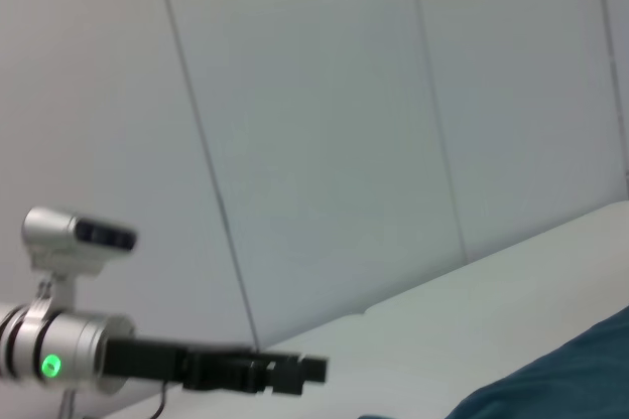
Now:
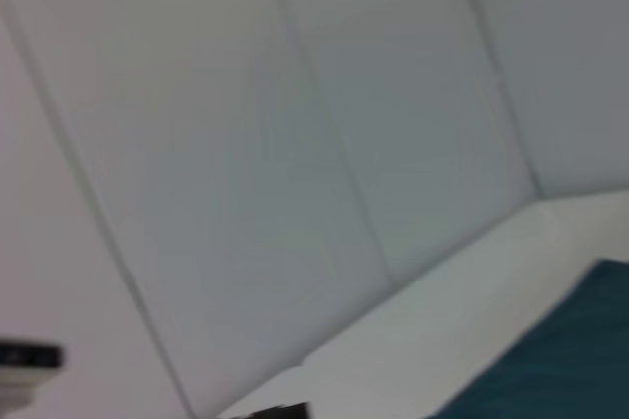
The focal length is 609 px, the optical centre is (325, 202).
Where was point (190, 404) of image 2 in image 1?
[255, 328]
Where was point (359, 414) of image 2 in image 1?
[418, 368]
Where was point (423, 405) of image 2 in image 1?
[484, 372]
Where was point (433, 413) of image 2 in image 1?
[493, 381]
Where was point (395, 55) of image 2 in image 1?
[512, 29]
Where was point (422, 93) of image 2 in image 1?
[532, 71]
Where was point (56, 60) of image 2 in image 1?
out of view
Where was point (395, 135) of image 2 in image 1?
[496, 110]
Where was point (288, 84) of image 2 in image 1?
[401, 40]
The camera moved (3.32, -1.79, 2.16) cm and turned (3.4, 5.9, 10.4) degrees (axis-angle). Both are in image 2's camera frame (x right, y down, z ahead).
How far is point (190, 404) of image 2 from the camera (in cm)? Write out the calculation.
In image 1: (255, 328)
Lens distortion: small
Corrected for the turn = (255, 328) rotated by (-3.4, -5.9, -10.4) degrees = (217, 385)
Shift in x = 217 - 190 = 27 px
Pixels from centre = 217 - 325 = -108 px
Depth = (focal length * move right - pixels from centre * move ahead) / shift = (609 * 3.32 - (-108) * 2.16) / 27 = (2021.88 - (-233.28)) / 27 = 2255.16 / 27 = 83.5 cm
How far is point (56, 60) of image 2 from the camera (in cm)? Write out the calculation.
In image 1: out of view, so can't triangulate
Depth by eye: about 77.8 cm
